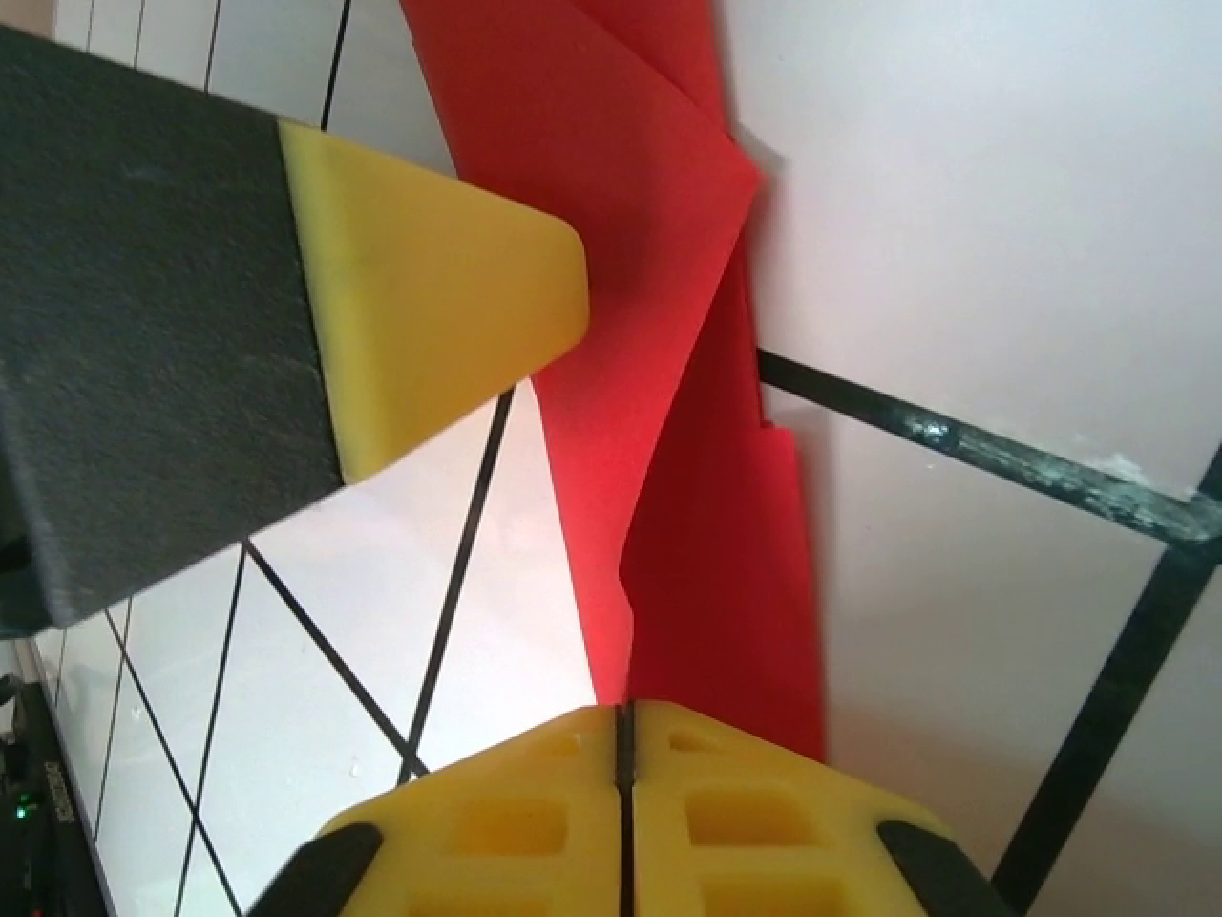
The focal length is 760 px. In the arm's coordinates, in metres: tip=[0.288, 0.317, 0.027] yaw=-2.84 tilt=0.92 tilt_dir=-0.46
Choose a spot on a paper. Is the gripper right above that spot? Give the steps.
Paper: pixel (631, 172)
Spot straight below the gripper: (705, 723)
Offset right in the image ≈ -0.004 m
Offset up in the image ≈ 0.079 m
Image right, in the arm's axes = (cos(yaw), sin(yaw)) = (cos(-2.84), sin(-2.84)) = (-0.955, -0.297)
Image up, in the arm's axes = (-sin(yaw), cos(yaw)) = (0.297, -0.955)
Move = offset right · image right + offset up · image up = -0.004 · (-0.955, -0.297) + 0.079 · (0.297, -0.955) = (0.027, -0.074) m
New position = tip + move = (0.288, 0.317) + (0.027, -0.074) = (0.315, 0.243) m
Length of the move = √(0.027² + (-0.074)²) = 0.079 m
Lined up (within 0.02 m)? 0.079 ≥ 0.02, so no
